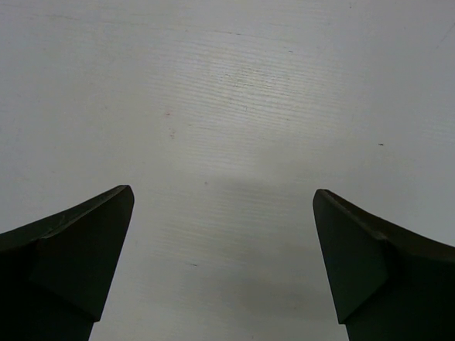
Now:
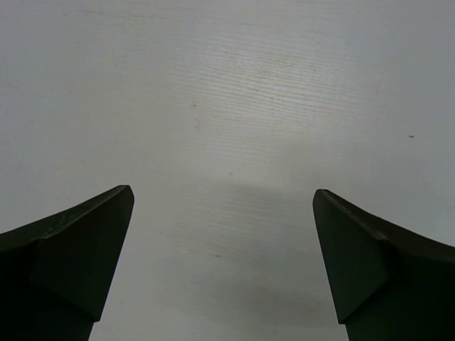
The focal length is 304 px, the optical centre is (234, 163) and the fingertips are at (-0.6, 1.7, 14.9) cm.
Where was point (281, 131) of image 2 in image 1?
[255, 140]
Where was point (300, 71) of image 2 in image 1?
[273, 80]
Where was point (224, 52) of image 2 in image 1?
[197, 60]
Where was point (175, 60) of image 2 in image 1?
[147, 68]
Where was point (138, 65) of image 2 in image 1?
[110, 72]
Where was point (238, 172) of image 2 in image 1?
[215, 179]
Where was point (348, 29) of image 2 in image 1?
[321, 38]
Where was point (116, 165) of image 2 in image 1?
[92, 172]
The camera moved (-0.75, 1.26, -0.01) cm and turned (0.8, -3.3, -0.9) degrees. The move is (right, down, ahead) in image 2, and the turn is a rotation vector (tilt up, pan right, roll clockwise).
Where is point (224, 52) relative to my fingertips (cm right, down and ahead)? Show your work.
In image 1: (197, 60)
Lens distortion: small
Corrected for the turn = (197, 60) rotated by (-0.8, 3.3, 0.9) degrees = (216, 65)
Shift in y = 65 - 52 = 13 px
Pixels from centre = 65 - 163 = -98 px
Depth = (focal length * move down - pixels from centre * move ahead) / shift = (304 * 1.26 - (-98) * (-0.01)) / 13 = (383.04 - 0.98) / 13 = 382.06 / 13 = 29.4 cm
Right of the camera = (x - centre x) * depth / focal length = (224 - 234) * 29.4 / 304 = -1.0 cm
Down from the camera = (y - centre y) * depth / focal length = (52 - 163) * 29.4 / 304 = -10.7 cm
From the fingertips = (right, down, depth) - fingertips = (-1.0, -10.7, 29.4) - (-0.6, 1.7, 14.9) = (-0.4, -12.4, 14.5) cm
Is that point where the fingertips would close? no
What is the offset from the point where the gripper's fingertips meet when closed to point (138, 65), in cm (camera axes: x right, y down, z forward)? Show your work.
In image 1: (110, 72)
Lens distortion: small
Corrected for the turn = (110, 72) rotated by (-0.8, 3.3, 0.9) degrees = (132, 77)
Shift in y = 77 - 65 = 12 px
Pixels from centre = 77 - 163 = -86 px
Depth = (focal length * move down - pixels from centre * move ahead) / shift = (304 * 1.26 - (-86) * (-0.01)) / 12 = (383.04 - 0.86) / 12 = 382.18 / 12 = 31.8 cm
Right of the camera = (x - centre x) * depth / focal length = (138 - 234) * 31.8 / 304 = -10.0 cm
Down from the camera = (y - centre y) * depth / focal length = (65 - 163) * 31.8 / 304 = -10.3 cm
From the fingertips = (right, down, depth) - fingertips = (-10.0, -10.3, 31.8) - (-0.6, 1.7, 14.9) = (-9.4, -12.0, 16.9) cm
Is that point where the fingertips would close? no
